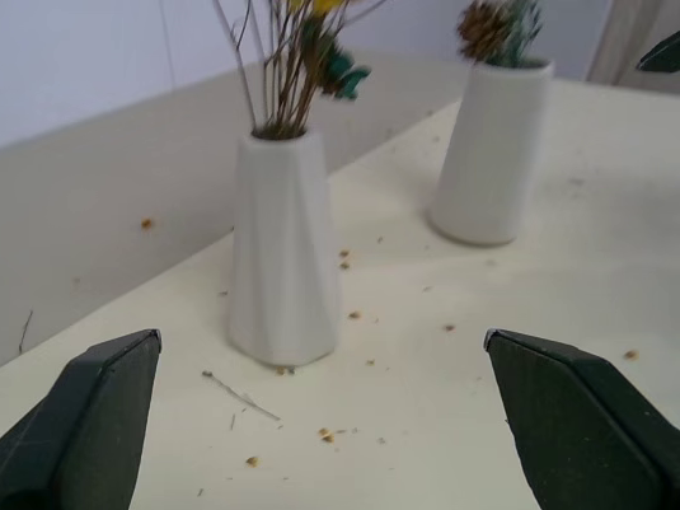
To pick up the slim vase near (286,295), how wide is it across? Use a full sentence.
From the image, the width of the slim vase near (286,295) is estimated at 5.9 centimeters.
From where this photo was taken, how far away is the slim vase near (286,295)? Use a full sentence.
The camera's distance to the slim vase near (286,295) comes out to 29.3 centimeters.
